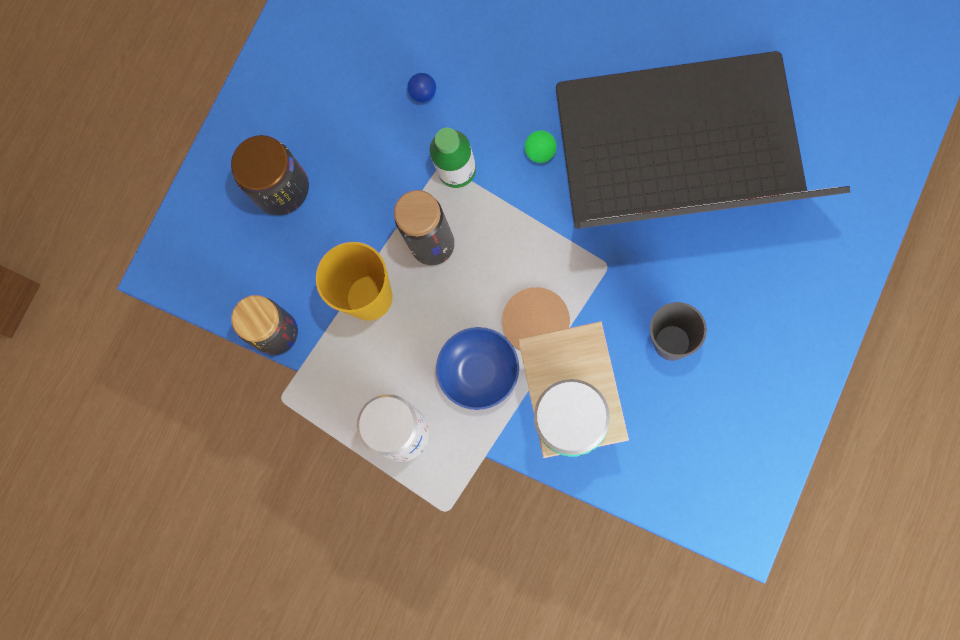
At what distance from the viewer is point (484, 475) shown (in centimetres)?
205.1

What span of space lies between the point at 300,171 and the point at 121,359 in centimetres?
96.1

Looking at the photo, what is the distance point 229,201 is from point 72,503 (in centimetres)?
97.4

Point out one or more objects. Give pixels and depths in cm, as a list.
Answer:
- ball [540,146]: 138.5 cm

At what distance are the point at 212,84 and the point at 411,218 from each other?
1.19 metres

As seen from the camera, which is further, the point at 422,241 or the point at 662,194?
the point at 662,194

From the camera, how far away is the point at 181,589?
206.1cm

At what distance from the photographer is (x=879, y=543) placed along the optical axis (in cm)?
195.7

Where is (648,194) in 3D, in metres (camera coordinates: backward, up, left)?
(-1.388, 0.166, -0.223)

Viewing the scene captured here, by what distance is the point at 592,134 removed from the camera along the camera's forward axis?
141.3cm

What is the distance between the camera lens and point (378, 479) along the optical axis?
6.789ft

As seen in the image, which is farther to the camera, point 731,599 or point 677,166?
point 731,599

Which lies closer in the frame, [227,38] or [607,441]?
[607,441]

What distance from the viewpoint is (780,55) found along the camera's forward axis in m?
1.41

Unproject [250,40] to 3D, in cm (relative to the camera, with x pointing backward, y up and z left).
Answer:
(-150.3, 40.0, 32.8)

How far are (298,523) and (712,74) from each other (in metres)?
1.19

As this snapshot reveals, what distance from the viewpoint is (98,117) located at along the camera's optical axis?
7.514 ft

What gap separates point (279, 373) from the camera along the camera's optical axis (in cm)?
213.3
